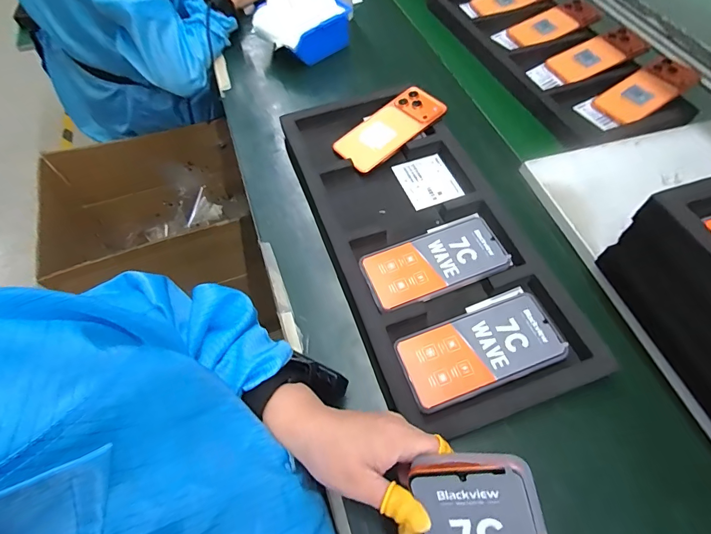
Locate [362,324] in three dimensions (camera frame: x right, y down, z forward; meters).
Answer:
(0.007, 0.063, 0.422)

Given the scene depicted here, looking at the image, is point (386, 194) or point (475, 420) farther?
point (386, 194)

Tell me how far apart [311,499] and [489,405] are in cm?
17.8

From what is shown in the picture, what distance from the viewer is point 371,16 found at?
0.809 metres

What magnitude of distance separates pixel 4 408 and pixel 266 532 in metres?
0.161

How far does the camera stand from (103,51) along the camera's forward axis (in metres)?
0.742

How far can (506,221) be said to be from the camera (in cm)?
48.3

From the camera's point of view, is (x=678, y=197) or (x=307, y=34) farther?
(x=307, y=34)

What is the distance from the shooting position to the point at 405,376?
0.392 meters

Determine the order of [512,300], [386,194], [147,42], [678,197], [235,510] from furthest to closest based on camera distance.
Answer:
[147,42] > [386,194] > [512,300] > [678,197] > [235,510]

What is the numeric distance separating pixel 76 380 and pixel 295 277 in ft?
0.994

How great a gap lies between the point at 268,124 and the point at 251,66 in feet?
0.659

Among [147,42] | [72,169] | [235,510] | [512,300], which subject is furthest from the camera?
[72,169]

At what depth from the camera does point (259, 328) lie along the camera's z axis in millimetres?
351

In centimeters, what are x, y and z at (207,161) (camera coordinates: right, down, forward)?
(-39.7, -28.5, 104.1)

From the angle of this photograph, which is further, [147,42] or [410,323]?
[147,42]

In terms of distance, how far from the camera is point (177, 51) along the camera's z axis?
640mm

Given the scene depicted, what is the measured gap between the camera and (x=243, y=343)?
0.333 m

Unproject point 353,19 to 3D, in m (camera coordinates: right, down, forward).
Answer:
(-0.004, -0.496, 0.777)

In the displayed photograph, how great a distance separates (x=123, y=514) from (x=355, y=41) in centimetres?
80.3

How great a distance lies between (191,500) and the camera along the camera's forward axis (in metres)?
0.213

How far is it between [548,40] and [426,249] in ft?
1.778

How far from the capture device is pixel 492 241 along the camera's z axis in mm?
465
